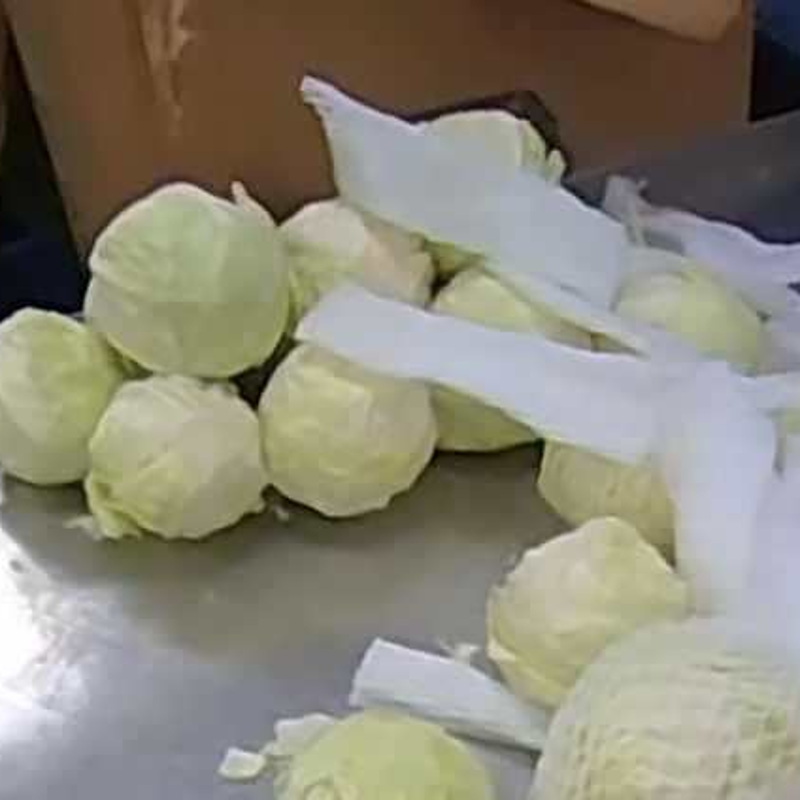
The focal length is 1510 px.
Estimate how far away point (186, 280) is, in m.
0.902
